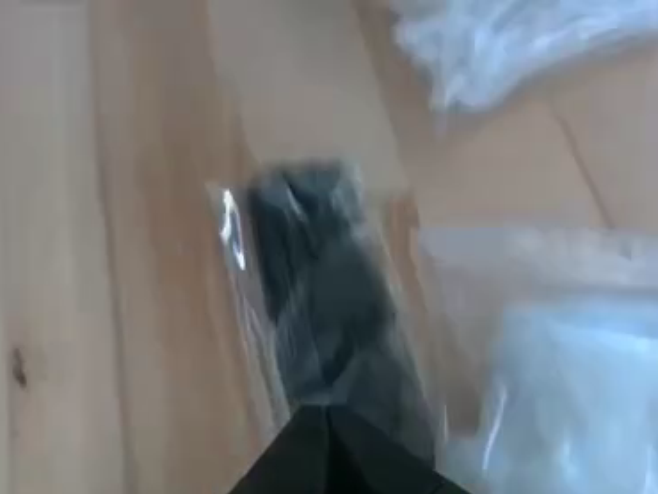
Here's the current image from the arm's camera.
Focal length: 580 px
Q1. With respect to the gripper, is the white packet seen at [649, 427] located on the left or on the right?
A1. right

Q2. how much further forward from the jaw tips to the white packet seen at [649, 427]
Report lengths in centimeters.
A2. 0.7

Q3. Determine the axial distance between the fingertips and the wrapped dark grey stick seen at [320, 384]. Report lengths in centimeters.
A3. 2.1

